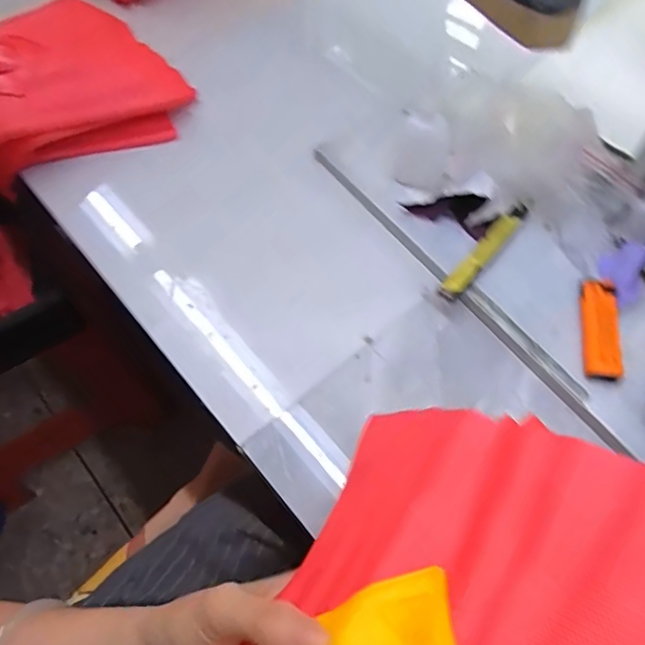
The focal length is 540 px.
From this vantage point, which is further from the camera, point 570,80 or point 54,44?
point 570,80

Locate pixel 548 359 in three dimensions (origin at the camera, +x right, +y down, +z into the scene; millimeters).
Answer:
(162, 26, 386)

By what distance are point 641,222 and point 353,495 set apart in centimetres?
31.2

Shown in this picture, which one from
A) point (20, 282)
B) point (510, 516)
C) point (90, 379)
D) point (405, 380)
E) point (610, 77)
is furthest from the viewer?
point (90, 379)

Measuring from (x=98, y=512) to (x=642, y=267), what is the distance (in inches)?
42.84

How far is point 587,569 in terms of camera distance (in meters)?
0.20

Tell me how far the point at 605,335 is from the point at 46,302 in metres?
0.58

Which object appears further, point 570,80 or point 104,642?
point 570,80

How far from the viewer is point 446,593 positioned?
0.22 meters

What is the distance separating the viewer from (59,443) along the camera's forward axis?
3.483 ft

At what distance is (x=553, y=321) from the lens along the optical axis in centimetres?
40.1

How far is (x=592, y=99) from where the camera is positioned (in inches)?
23.57

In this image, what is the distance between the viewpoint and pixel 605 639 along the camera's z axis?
7.60 inches

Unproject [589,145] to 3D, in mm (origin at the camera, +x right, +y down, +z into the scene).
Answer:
(220, -146, 445)

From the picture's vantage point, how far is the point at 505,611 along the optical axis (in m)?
0.21

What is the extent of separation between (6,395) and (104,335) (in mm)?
248

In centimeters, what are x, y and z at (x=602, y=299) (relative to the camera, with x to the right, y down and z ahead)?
(20.6, -1.7, 39.6)

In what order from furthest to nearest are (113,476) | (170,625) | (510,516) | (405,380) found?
(113,476) > (405,380) > (170,625) > (510,516)

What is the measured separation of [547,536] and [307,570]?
0.385 ft

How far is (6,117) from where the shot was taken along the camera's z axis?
457 mm

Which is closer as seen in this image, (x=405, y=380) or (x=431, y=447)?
(x=431, y=447)

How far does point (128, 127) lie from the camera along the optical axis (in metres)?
0.52
